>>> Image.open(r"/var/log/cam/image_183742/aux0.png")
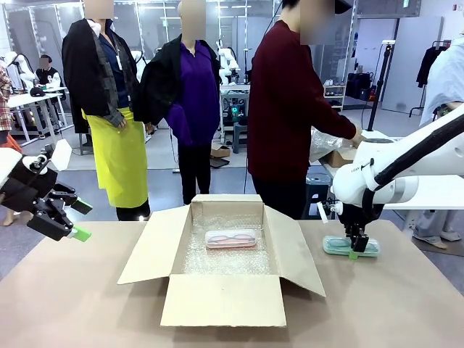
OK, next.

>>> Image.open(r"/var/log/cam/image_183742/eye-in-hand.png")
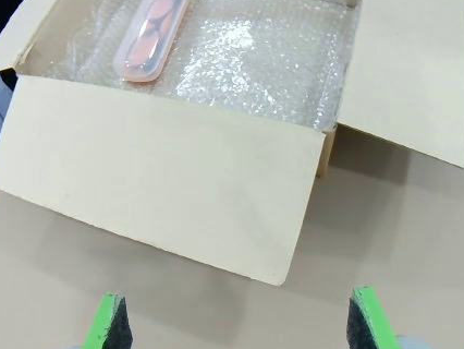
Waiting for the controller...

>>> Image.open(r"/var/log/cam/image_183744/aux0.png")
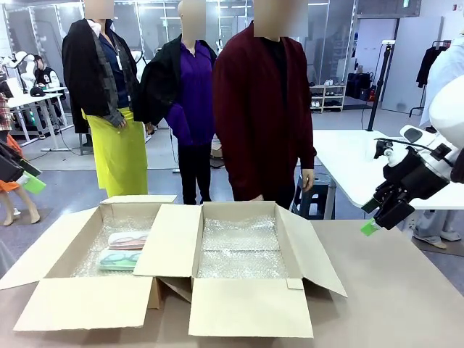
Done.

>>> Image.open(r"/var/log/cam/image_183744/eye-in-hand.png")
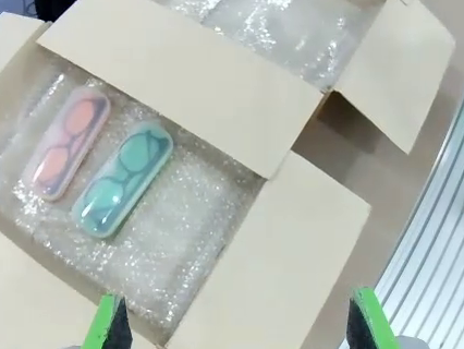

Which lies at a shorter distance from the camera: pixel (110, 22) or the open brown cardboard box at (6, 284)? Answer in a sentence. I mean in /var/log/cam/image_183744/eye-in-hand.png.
The open brown cardboard box at (6, 284) is the nearer one.
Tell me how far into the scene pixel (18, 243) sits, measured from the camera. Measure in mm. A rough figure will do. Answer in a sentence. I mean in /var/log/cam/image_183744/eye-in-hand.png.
It's about 401 mm away.
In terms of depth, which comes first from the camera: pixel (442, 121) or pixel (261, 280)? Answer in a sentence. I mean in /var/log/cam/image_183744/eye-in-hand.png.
Pixel (261, 280) is the nearer one.
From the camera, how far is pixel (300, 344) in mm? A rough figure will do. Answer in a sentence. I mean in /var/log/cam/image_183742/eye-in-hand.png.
The depth is 347 mm.
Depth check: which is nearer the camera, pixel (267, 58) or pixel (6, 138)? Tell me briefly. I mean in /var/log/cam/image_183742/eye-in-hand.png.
Closer: pixel (6, 138)
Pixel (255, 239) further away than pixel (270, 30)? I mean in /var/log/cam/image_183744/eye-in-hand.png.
nope
